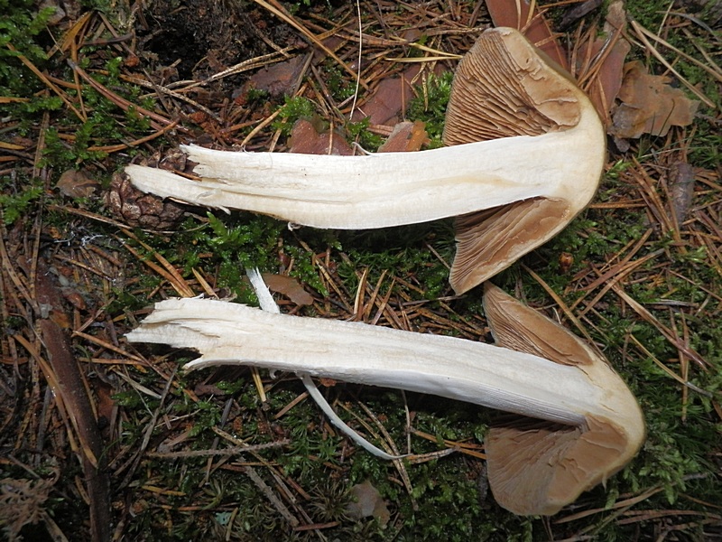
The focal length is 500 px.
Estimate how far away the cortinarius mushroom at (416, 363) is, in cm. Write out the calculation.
Edge pixels: (166, 300), (594, 487)
Actual span ≈ 20.3 cm
Span in pixels = sqrt((594 - 166)^2 + (487 - 300)^2) = 467 px
Depth = focal length * actual span / span in pixels = 500 * 20.3 / 467 = 21.7 cm
